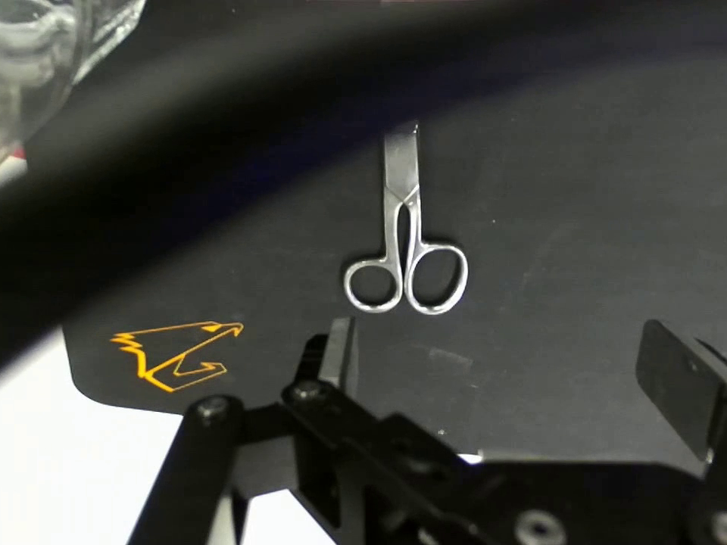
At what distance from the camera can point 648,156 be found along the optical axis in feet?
0.631

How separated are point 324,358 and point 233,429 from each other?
3.4 centimetres

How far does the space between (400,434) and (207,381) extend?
0.669 ft

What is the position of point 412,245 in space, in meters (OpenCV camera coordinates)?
(0.021, -0.011, 0.219)

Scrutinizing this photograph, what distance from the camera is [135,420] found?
0.985 feet

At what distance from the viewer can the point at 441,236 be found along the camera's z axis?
0.217 m

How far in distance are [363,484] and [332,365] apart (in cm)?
4.1

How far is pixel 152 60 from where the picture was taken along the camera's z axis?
0.586 feet

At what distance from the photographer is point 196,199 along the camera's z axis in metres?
0.209

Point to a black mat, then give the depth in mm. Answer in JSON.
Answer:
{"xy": [637, 190], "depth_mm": 201}

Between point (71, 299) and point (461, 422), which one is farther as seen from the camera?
point (461, 422)

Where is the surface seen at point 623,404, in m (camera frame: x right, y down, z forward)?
(0.145, 0.073, 0.280)

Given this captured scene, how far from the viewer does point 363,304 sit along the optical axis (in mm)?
239

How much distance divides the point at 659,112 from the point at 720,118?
0.023 metres

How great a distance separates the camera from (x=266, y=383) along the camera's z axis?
0.276m

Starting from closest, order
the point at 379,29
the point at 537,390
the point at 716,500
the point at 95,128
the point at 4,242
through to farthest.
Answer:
the point at 716,500 < the point at 379,29 < the point at 95,128 < the point at 4,242 < the point at 537,390

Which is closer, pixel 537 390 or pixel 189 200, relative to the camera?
pixel 189 200

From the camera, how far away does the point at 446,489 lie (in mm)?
80
